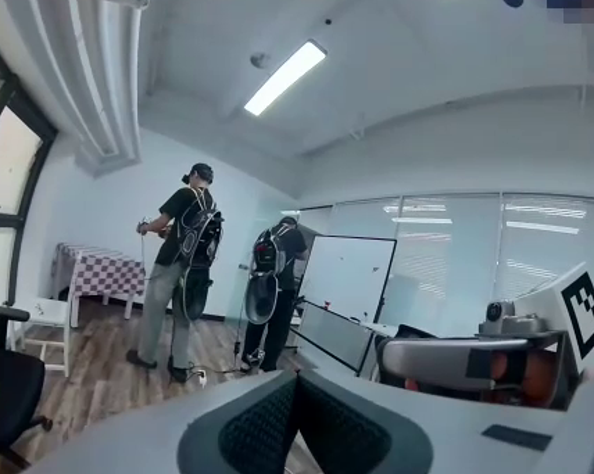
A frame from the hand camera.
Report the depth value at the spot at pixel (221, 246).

It's roughly 112.4 inches from the lens.

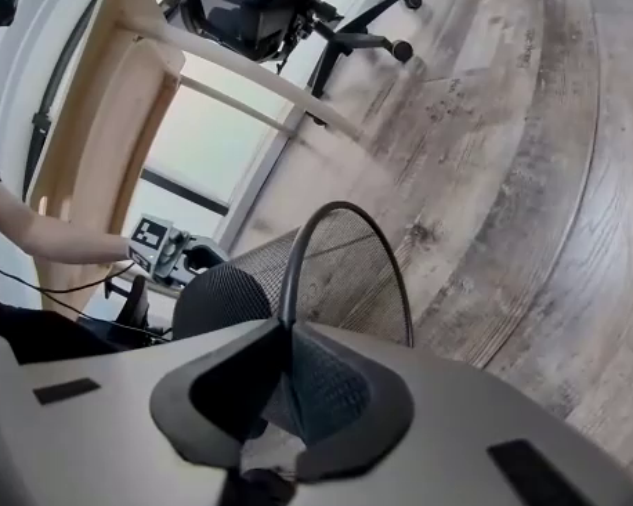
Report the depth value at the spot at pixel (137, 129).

It's roughly 25.5 inches from the lens.

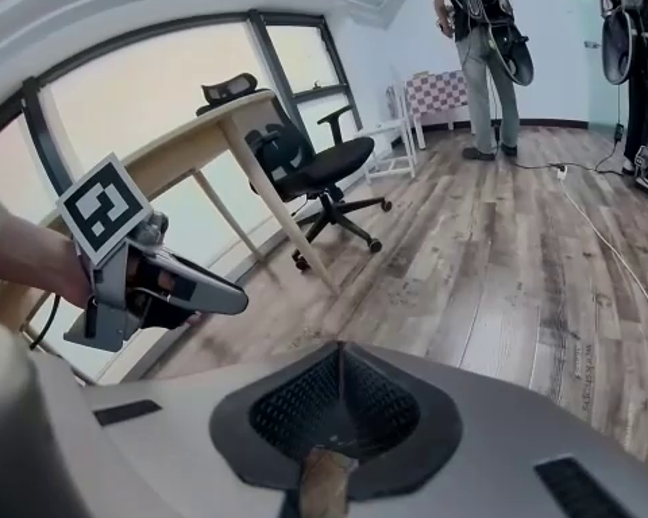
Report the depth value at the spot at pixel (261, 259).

It's roughly 51.0 inches from the lens.

